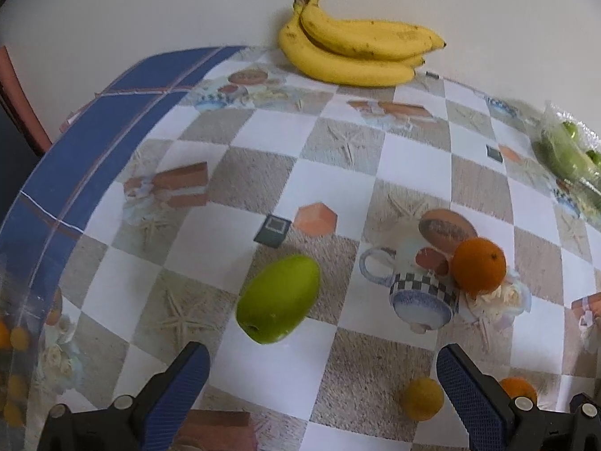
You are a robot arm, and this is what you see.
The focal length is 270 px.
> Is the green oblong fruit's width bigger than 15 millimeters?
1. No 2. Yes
2
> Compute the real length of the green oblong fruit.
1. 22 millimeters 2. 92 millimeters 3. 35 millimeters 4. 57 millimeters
4
